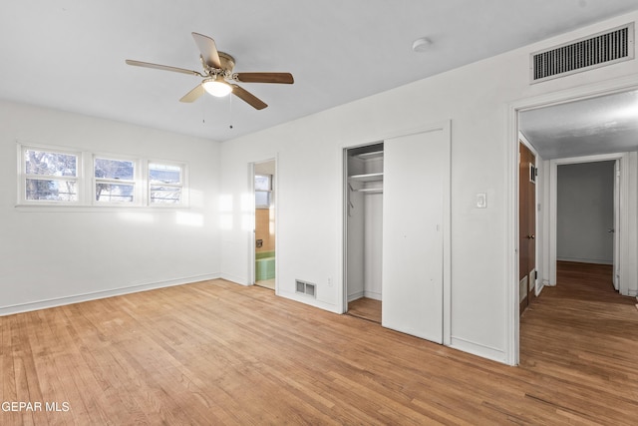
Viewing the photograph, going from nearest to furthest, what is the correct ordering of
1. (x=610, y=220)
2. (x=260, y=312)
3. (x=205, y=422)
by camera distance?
(x=205, y=422), (x=260, y=312), (x=610, y=220)

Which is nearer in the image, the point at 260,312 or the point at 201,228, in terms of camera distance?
the point at 260,312

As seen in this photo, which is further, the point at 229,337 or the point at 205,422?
the point at 229,337

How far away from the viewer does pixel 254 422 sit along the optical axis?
1.86 metres

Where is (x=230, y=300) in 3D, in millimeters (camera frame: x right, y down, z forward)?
(-1320, 1312, 4391)

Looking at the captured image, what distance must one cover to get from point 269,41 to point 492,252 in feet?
8.74

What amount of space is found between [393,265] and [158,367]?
2.48 m

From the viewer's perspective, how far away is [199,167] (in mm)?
5711

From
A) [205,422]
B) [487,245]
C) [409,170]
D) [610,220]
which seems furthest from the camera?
[610,220]

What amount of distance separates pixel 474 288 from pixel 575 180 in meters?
7.47

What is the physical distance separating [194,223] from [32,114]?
2.72 metres

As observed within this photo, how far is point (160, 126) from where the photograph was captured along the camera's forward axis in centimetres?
490

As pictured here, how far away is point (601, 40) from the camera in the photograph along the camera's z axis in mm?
2148

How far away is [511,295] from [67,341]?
4315mm

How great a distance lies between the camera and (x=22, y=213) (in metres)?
3.92

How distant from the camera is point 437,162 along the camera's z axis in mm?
3008

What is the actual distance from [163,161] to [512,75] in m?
5.20

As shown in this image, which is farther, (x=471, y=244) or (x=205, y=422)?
(x=471, y=244)

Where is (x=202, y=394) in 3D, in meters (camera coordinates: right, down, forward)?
(-0.85, 1.33, 2.15)

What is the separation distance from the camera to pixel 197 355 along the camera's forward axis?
272 centimetres

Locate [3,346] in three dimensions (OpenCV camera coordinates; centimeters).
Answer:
(-309, 131, 288)

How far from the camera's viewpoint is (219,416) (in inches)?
75.4

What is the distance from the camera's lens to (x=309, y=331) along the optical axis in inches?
128
